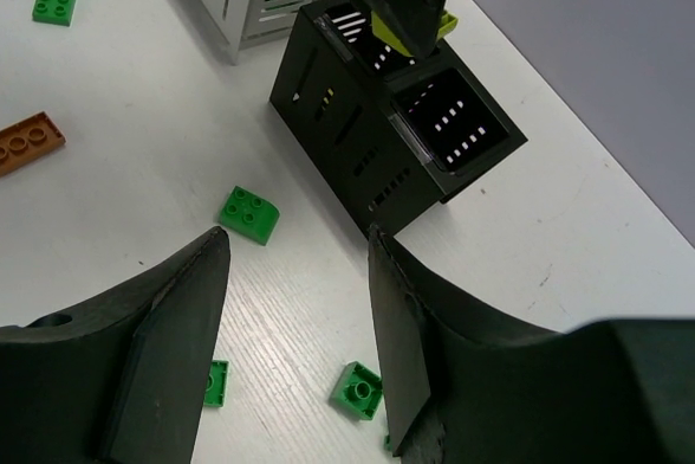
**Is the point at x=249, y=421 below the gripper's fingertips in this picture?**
yes

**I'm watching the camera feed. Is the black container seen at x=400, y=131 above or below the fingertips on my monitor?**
above

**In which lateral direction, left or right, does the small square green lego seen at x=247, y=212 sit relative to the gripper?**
left

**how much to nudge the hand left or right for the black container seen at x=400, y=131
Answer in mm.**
right 66 mm

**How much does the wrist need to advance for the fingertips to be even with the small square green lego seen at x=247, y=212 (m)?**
0.153 m

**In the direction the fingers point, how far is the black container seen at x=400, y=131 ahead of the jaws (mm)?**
166 mm

